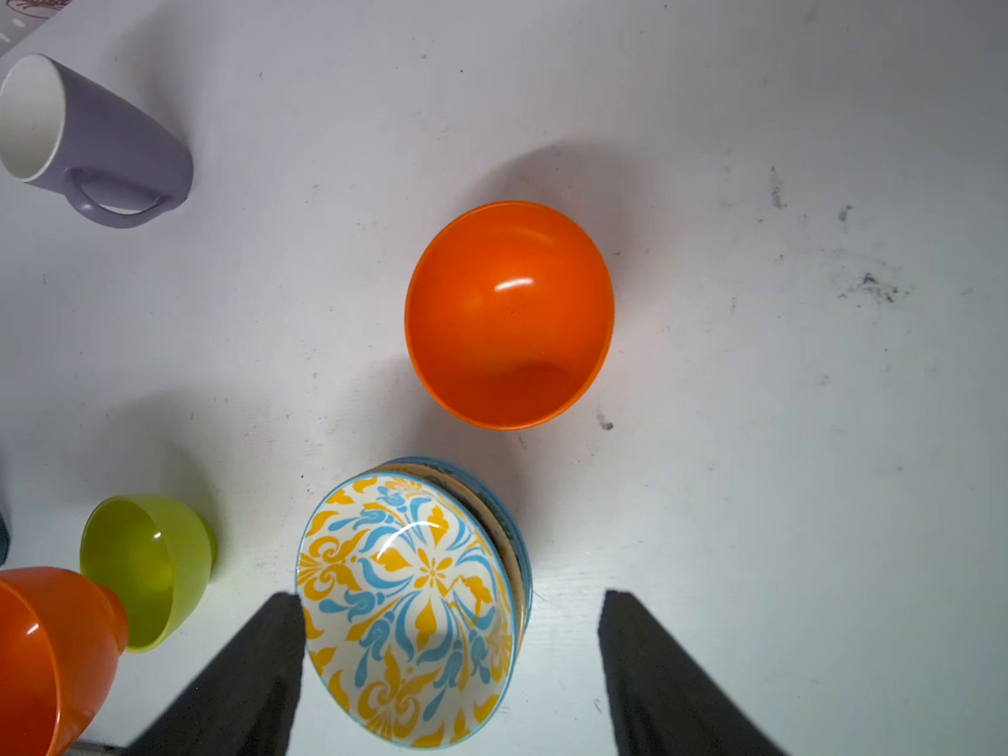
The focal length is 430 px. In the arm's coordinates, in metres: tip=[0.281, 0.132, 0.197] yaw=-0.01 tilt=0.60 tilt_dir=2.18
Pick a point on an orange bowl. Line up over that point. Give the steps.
Orange bowl: at (511, 285)
Spot straight below the gripper: (562, 460)
Offset right in the image ≈ -0.029 m
Offset up in the image ≈ 0.101 m
Image right, in the arm's axes = (cos(yaw), sin(yaw)) = (cos(-0.01), sin(-0.01)) = (1.000, -0.010)
Image up, in the arm's axes = (-sin(yaw), cos(yaw)) = (0.010, 1.000)
Move = offset right × image right + offset up × image up = -0.029 × (1.000, -0.010) + 0.101 × (0.010, 1.000) = (-0.028, 0.101) m
Goal = tip + move = (0.281, 0.132) + (-0.028, 0.101) = (0.253, 0.233) m
Length of the move = √((-0.028)² + 0.101²) = 0.105 m
Already lined up (within 0.02 m)? 0.105 ≥ 0.02, so no
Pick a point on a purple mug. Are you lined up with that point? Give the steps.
Purple mug: at (81, 145)
Spot straight below the gripper: (562, 460)
Offset right in the image ≈ -0.306 m
Offset up in the image ≈ 0.192 m
Image right, in the arm's axes = (cos(yaw), sin(yaw)) = (cos(-0.01), sin(-0.01)) = (1.000, -0.010)
Image up, in the arm's axes = (-sin(yaw), cos(yaw)) = (0.010, 1.000)
Move = offset right × image right + offset up × image up = -0.306 × (1.000, -0.010) + 0.192 × (0.010, 1.000) = (-0.304, 0.195) m
Goal = tip + move = (0.281, 0.132) + (-0.304, 0.195) = (-0.023, 0.327) m
Length of the move = √((-0.304)² + 0.195²) = 0.361 m
Lined up (within 0.02 m)? 0.361 ≥ 0.02, so no
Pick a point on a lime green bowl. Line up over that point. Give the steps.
Lime green bowl: at (145, 546)
Spot straight below the gripper: (562, 460)
Offset right in the image ≈ -0.346 m
Offset up in the image ≈ -0.090 m
Image right, in the arm's axes = (cos(yaw), sin(yaw)) = (cos(-0.01), sin(-0.01)) = (1.000, -0.010)
Image up, in the arm's axes = (-sin(yaw), cos(yaw)) = (0.010, 1.000)
Move = offset right × image right + offset up × image up = -0.346 × (1.000, -0.010) + (-0.090) × (0.010, 1.000) = (-0.347, -0.087) m
Goal = tip + move = (0.281, 0.132) + (-0.347, -0.087) = (-0.066, 0.045) m
Length of the move = √((-0.347)² + (-0.087)²) = 0.358 m
Already lined up (within 0.02 m)? 0.358 ≥ 0.02, so no
